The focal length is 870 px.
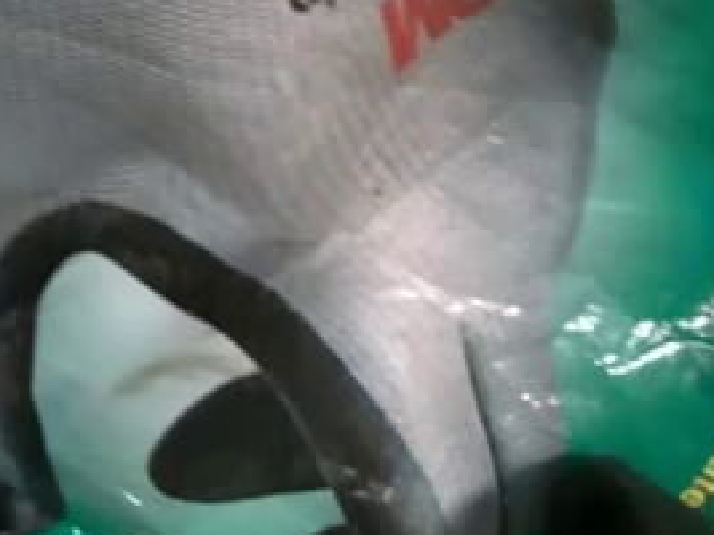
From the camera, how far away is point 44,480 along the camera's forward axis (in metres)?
0.091

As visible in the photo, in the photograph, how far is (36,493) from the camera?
9.1cm

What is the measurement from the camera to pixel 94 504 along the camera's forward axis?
0.092 m

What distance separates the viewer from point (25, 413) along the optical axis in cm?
9.0

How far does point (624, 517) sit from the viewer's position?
0.091m
